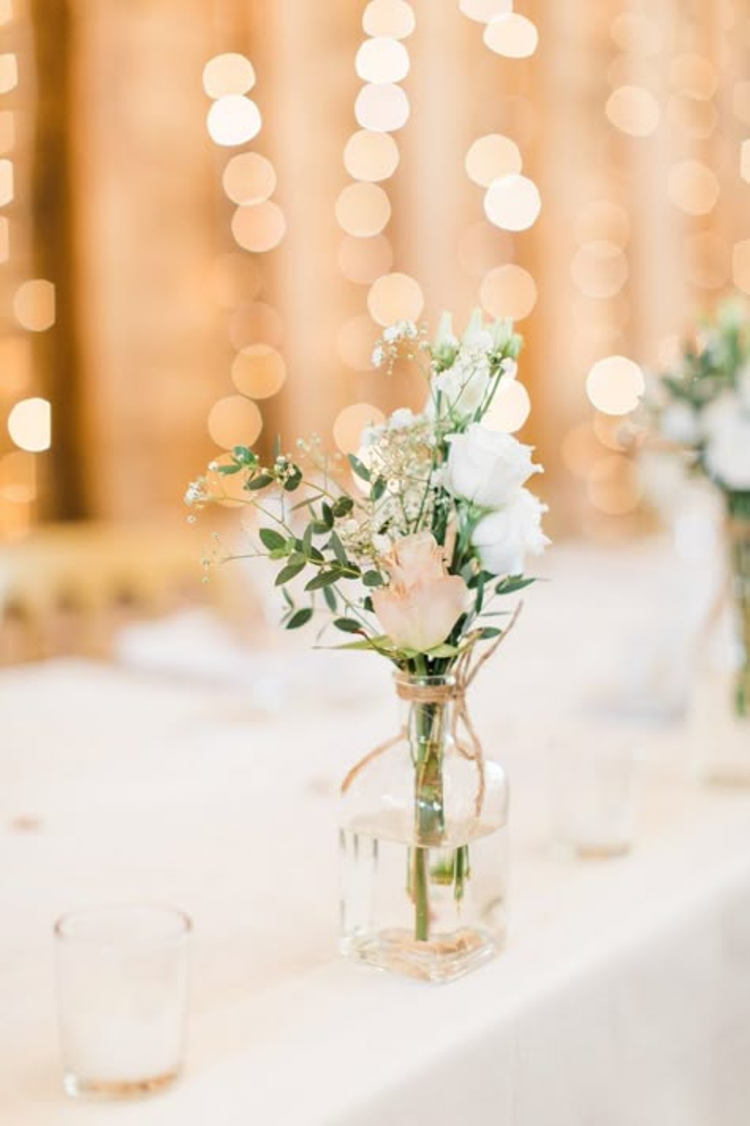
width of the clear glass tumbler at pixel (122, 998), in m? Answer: 0.047 metres.
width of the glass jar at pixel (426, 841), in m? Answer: 0.070 metres.
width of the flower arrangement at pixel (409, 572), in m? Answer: 0.144 metres.
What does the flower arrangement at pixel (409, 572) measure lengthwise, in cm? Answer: 26.7 centimetres.
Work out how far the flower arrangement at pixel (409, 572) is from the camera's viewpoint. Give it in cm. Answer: 85.2 centimetres.
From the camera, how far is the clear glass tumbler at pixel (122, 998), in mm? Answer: 780 millimetres.
